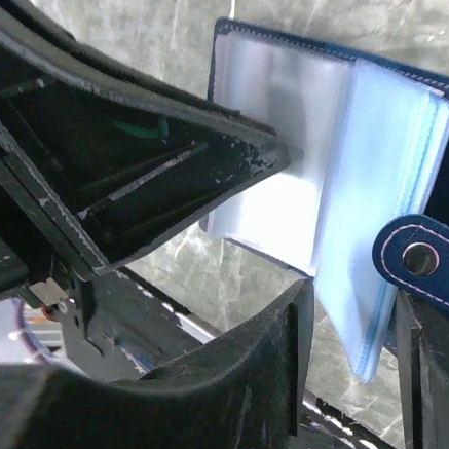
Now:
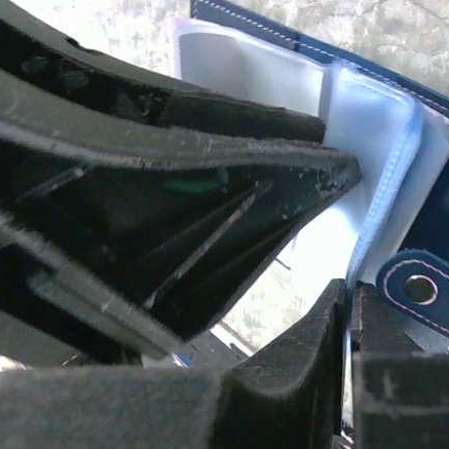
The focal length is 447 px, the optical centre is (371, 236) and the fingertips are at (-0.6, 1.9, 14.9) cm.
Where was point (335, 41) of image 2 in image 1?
[366, 30]
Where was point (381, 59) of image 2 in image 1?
[417, 47]
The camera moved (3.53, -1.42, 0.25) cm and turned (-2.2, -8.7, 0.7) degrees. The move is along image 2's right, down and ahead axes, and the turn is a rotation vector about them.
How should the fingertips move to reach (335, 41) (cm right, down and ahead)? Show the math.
In image 1: (366, 30)
Lens distortion: small
Corrected for the turn = (366, 30) rotated by (2.2, 8.7, -0.7) degrees = (432, 6)
Parallax in x = 432 − 335 = 97 px
Pixels from centre = 432 − 371 = 61 px
Depth = (focal length × move right − pixels from centre × move ahead) ÷ parallax = (447 × 3.53 − 61 × 0.25) ÷ 97 = (1577.91 − 15.25) ÷ 97 = 1562.66 ÷ 97 = 16.1 cm
Right of the camera = (x − centre x) × depth ÷ focal length = (335 − 371) × 16.1 ÷ 447 = -1.3 cm
Down from the camera = (y − centre y) × depth ÷ focal length = (41 − 236) × 16.1 ÷ 447 = -7.0 cm
Offset = (right, down, depth) − fingertips = (-1.3, -7.0, 16.1) − (-0.6, 1.9, 14.9) = (-0.7, -8.9, 1.2) cm
Would closing now pinch that exact spot? no
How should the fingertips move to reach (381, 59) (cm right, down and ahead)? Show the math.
In image 1: (417, 47)
Lens distortion: small
Corrected for the turn = (417, 47) rotated by (2.2, 8.7, -0.7) degrees = (486, 20)
Parallax in x = 486 − 381 = 105 px
Pixels from centre = 486 − 371 = 115 px
Depth = (focal length × move right − pixels from centre × move ahead) ÷ parallax = (447 × 3.53 − 115 × 0.25) ÷ 105 = (1577.91 − 28.75) ÷ 105 = 1549.16 ÷ 105 = 14.8 cm
Right of the camera = (x − centre x) × depth ÷ focal length = (381 − 371) × 14.8 ÷ 447 = 0.3 cm
Down from the camera = (y − centre y) × depth ÷ focal length = (59 − 236) × 14.8 ÷ 447 = -5.9 cm
Offset = (right, down, depth) − fingertips = (0.3, -5.9, 14.8) − (-0.6, 1.9, 14.9) = (0.9, -7.8, -0.1) cm
Would closing now pinch that exact spot? no
